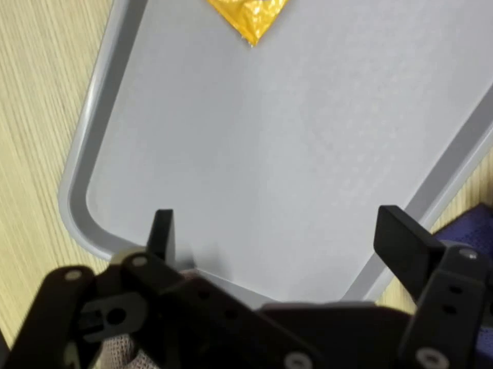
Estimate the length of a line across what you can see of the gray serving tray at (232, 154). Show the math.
Real size ≈ 33.2 cm
Opposite edges: (70, 153), (485, 153)
Size in the image = 485 - 70 = 415 px
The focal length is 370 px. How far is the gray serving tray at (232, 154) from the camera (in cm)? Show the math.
Depth = focal length × real size / size in the image = 370 × 33.2 / 415 = 29.6 cm
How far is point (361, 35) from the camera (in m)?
0.280
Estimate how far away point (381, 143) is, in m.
0.308
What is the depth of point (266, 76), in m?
0.297
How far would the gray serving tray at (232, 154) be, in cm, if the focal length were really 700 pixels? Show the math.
Depth = focal length × real size / size in the image = 700 × 33.2 / 415 = 56.0 cm
